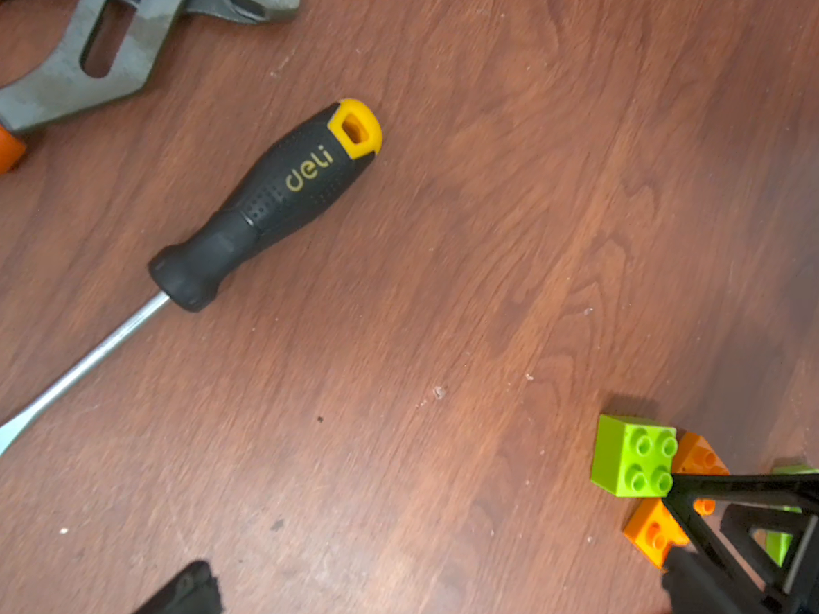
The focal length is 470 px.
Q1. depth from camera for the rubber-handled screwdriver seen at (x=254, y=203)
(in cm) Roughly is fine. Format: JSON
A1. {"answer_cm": 15}

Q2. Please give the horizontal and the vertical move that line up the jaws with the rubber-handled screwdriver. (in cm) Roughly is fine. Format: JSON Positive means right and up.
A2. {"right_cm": -6, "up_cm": 5}

